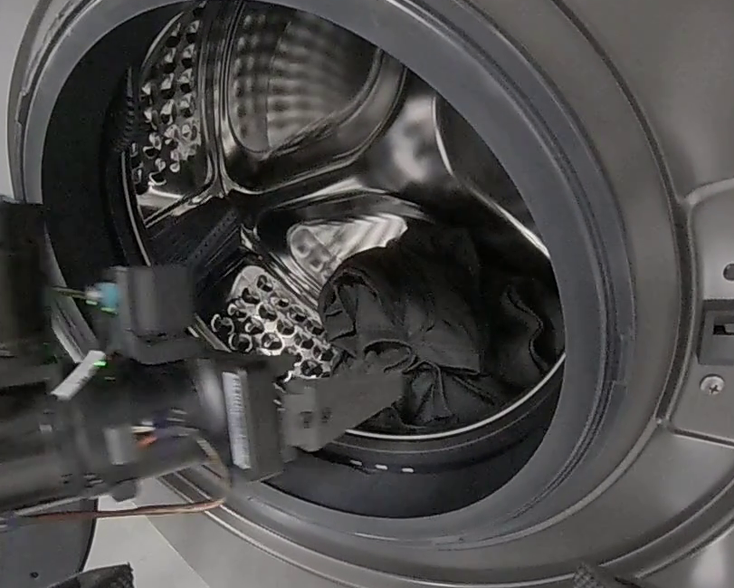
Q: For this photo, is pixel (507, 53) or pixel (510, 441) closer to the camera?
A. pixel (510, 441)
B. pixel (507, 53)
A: B
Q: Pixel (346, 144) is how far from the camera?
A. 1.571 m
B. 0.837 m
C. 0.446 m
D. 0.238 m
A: C
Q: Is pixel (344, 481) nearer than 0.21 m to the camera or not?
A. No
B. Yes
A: A
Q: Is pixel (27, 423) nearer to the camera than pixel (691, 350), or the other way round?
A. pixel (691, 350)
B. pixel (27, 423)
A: A
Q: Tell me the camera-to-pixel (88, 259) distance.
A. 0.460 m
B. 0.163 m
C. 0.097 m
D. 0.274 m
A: D
